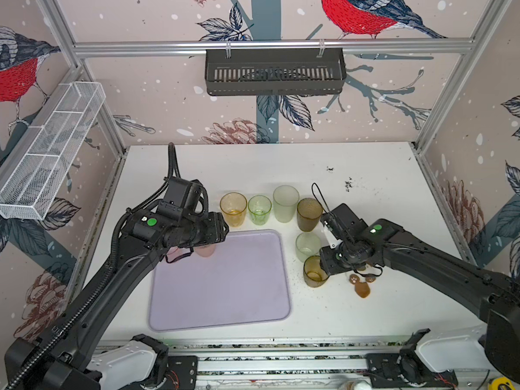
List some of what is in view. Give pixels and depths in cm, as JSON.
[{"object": "olive amber glass", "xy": [314, 275], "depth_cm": 89.8}, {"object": "pale green frosted glass", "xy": [286, 197], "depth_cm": 94.9}, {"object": "yellow glass", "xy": [232, 203], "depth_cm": 98.0}, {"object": "pale green short glass", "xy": [307, 244], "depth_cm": 93.6}, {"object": "lilac plastic tray", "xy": [246, 279], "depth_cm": 89.1}, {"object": "white wire mesh shelf", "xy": [22, 198], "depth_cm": 69.7}]
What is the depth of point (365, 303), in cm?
85.6
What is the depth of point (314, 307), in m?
0.848
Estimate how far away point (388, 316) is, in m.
0.835
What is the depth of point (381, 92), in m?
1.098
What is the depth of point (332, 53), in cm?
93.4
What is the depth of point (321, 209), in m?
0.933
